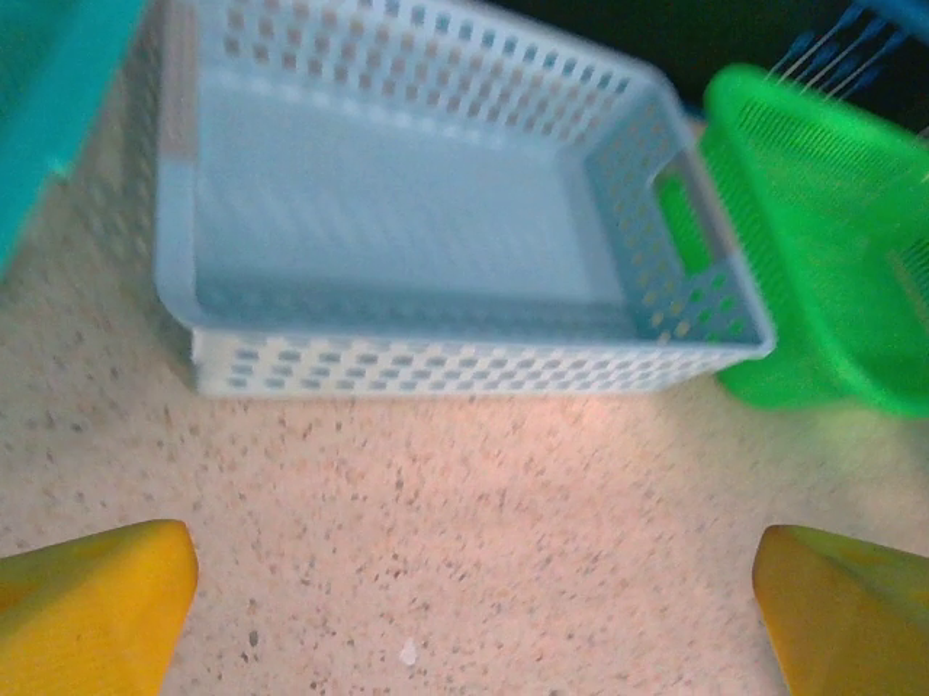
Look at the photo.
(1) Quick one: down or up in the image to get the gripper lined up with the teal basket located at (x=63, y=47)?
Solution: Up
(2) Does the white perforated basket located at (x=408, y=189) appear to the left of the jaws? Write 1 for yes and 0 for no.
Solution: 1
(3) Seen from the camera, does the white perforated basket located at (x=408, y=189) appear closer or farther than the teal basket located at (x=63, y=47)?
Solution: Farther
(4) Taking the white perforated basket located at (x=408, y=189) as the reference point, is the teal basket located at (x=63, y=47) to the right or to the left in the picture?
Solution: Left
